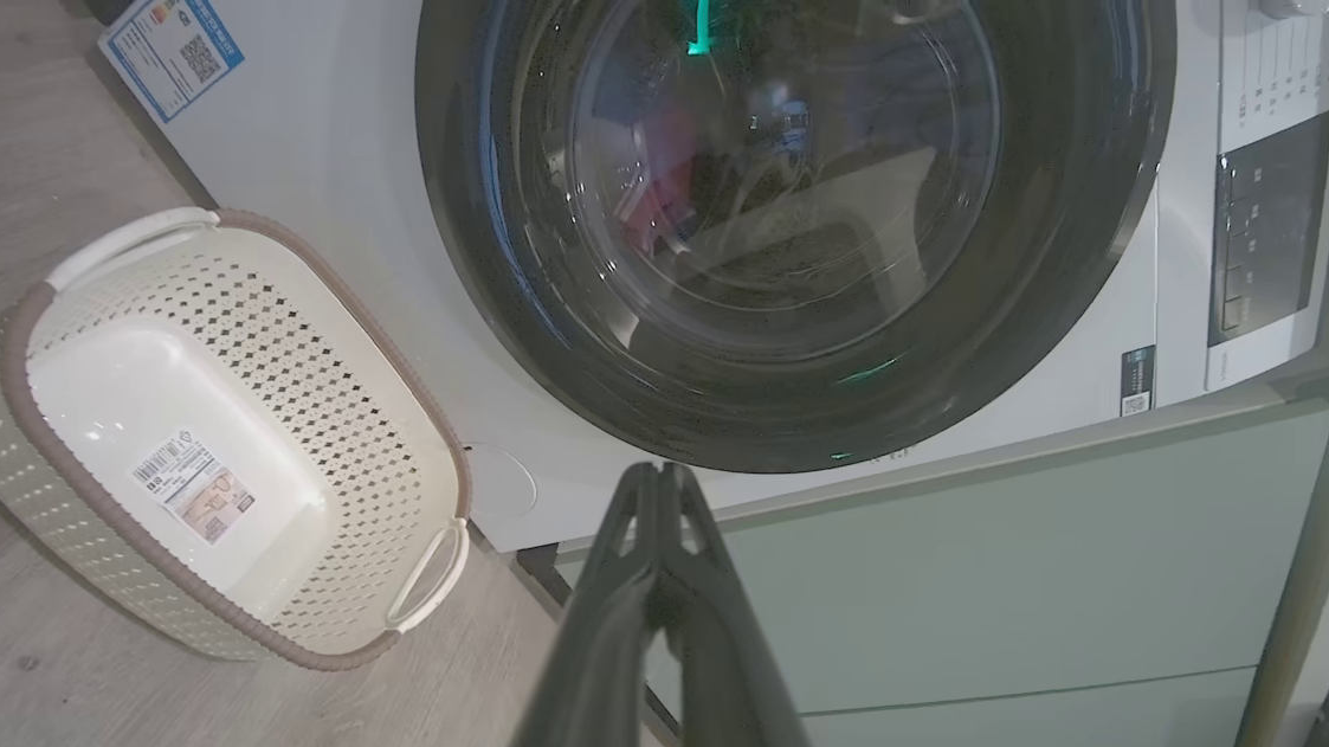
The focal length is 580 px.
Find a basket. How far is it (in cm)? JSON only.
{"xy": [206, 433], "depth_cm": 46.5}
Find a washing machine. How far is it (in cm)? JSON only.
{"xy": [800, 244], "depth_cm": 45.9}
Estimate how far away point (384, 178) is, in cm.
45.6
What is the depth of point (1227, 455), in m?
0.50
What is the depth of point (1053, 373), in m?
0.47
